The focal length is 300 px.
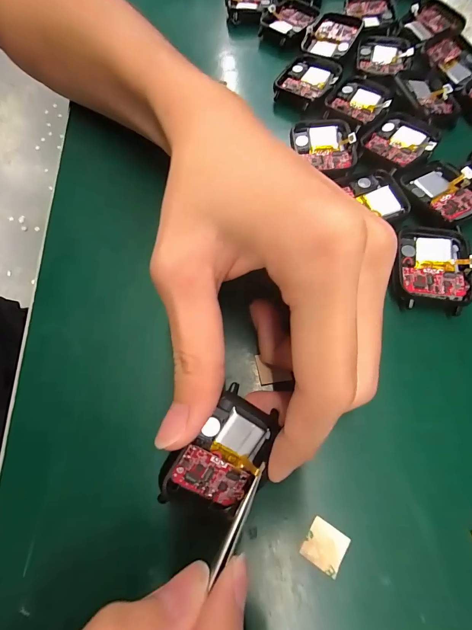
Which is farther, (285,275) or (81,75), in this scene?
(81,75)

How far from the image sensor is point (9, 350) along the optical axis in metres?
0.287

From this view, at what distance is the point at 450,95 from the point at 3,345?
413 mm

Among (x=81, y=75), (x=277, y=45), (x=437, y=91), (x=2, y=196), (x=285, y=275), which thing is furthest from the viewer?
(x=2, y=196)

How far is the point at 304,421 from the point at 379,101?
0.715 ft

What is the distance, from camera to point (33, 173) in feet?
4.072

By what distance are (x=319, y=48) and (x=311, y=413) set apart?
268 millimetres

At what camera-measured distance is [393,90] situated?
0.198m

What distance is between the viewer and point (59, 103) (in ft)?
4.295

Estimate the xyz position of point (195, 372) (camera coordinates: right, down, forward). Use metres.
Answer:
(-0.014, 0.020, 0.104)

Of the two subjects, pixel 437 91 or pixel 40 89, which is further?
pixel 40 89

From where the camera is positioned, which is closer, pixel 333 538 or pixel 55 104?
pixel 333 538

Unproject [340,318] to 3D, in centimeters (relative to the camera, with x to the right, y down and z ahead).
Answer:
(3.0, 0.1, 8.6)

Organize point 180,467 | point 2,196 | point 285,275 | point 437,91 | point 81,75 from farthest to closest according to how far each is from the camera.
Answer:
point 2,196
point 437,91
point 81,75
point 180,467
point 285,275

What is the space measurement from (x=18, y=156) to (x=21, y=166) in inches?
2.29

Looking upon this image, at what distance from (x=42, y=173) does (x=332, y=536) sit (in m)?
1.535

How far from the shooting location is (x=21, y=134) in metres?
1.303

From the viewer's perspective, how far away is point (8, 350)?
287 mm

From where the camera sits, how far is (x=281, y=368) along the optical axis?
0.140 metres

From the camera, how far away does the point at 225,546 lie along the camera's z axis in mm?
102

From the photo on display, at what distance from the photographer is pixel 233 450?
0.118 metres

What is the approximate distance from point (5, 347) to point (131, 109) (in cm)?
24.9

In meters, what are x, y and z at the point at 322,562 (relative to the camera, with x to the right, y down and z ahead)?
(0.034, 0.097, 0.118)
